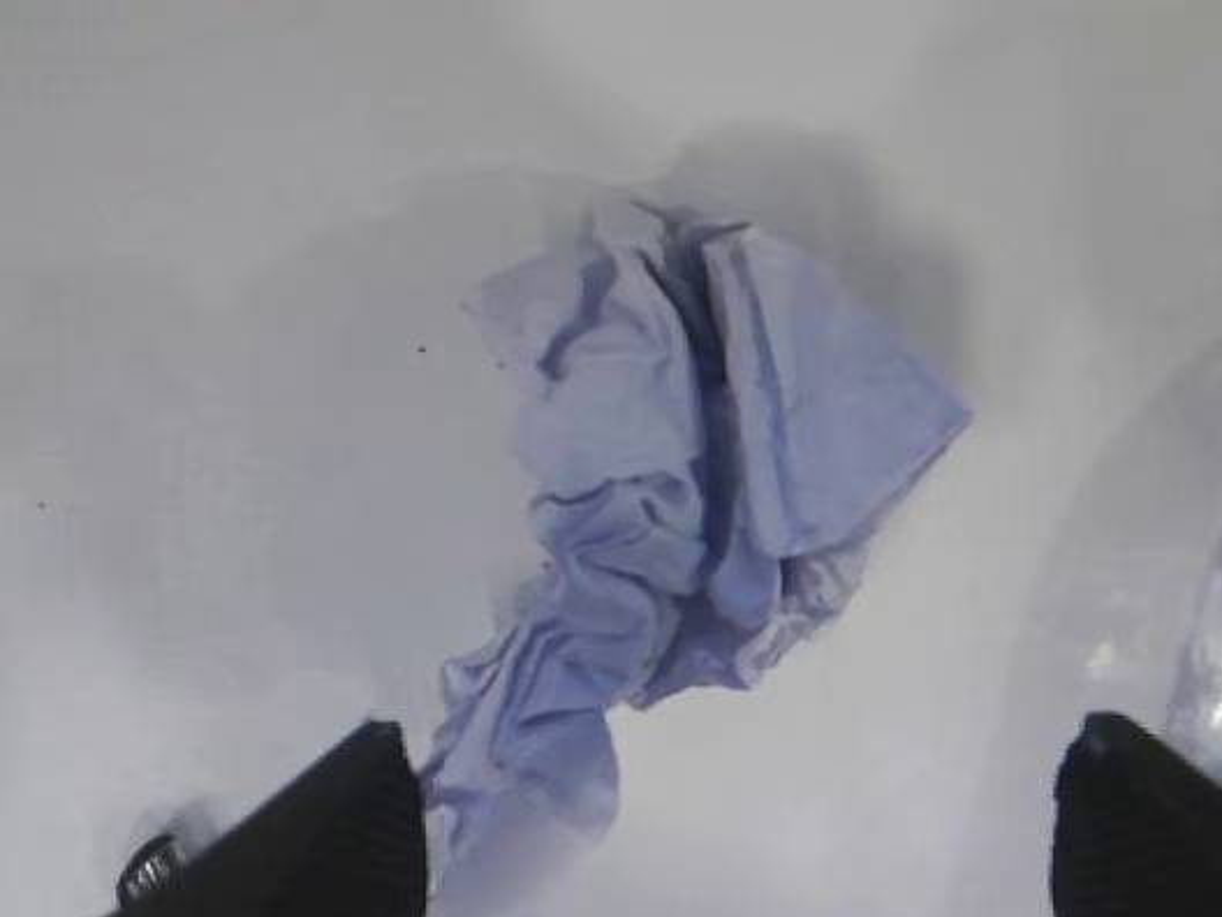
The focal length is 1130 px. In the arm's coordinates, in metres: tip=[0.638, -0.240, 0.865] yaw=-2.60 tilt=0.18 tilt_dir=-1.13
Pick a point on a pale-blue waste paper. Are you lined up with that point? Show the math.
Pale-blue waste paper: at (723, 429)
Where the gripper would land: (726, 648)
Gap right in the image ≈ -0.001 m
Gap up in the image ≈ 0.030 m
Image right, in the arm's axes = (cos(yaw), sin(yaw)) = (cos(-2.60), sin(-2.60)) = (-0.857, -0.516)
Image up, in the arm's axes = (-sin(yaw), cos(yaw)) = (0.516, -0.857)
Move = gap right × image right + gap up × image up = -0.001 × (-0.857, -0.516) + 0.030 × (0.516, -0.857) = (0.016, -0.025) m
Target = tip + move = (0.638, -0.240) + (0.016, -0.025) = (0.654, -0.265) m
Length of the move = √(0.016² + (-0.025)²) = 0.030 m
Lined up (within 0.02 m)? 0.030 ≥ 0.02, so no
